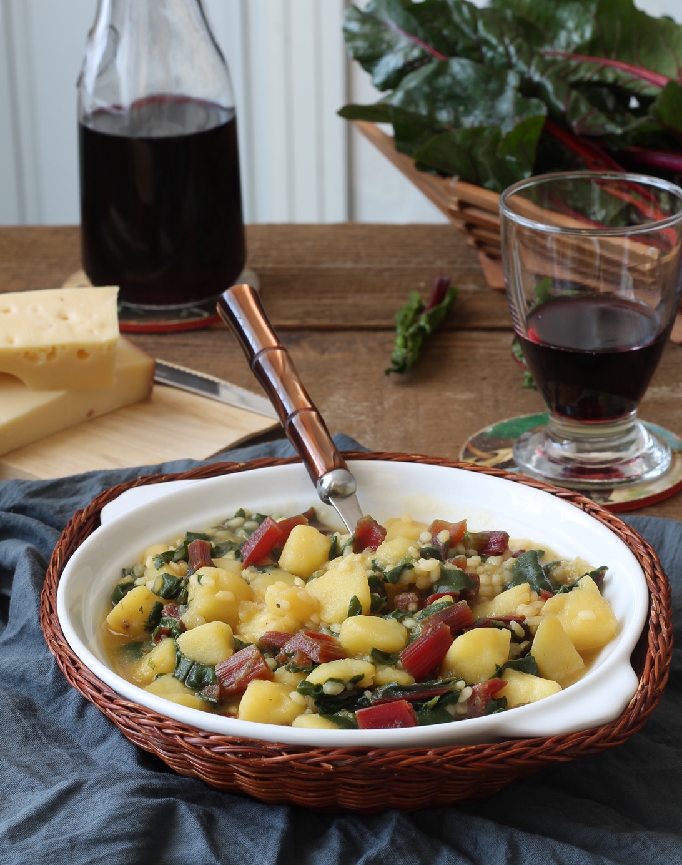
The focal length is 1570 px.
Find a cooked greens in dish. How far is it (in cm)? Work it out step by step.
Pixel: (356, 622)
Edge pixels: (107, 622), (615, 622)
Apparent size = 615 − 107 = 508 px
Physical size ≈ 20.7 cm
Distance from the camera = focal length × physical size / apparent size = 1570 × 20.7 / 508 = 64.0 cm
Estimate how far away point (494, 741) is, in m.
0.58
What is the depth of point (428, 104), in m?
1.01
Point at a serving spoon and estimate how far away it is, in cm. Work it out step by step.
Pixel: (290, 400)
Edge pixels: (229, 288), (354, 530)
Apparent size = √((354 − 229)² + (530 − 288)²) = 272 px
Physical size ≈ 13.4 cm
Distance from the camera = focal length × physical size / apparent size = 1570 × 13.4 / 272 = 77.3 cm
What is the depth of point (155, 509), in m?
0.71
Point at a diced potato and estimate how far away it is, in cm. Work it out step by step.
Pixel: (583, 617)
Edge pixels: (549, 598), (611, 637)
Apparent size = √((611 − 549)² + (637 − 598)²) = 73 px
Physical size ≈ 2.9 cm
Distance from the camera = focal length × physical size / apparent size = 1570 × 2.9 / 73 = 62.4 cm
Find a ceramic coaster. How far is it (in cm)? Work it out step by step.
Pixel: (168, 313)
Edge pixels: (66, 287), (258, 287)
Apparent size = 258 − 66 = 192 px
Physical size ≈ 12.6 cm
Distance from the camera = focal length × physical size / apparent size = 1570 × 12.6 / 192 = 103.0 cm
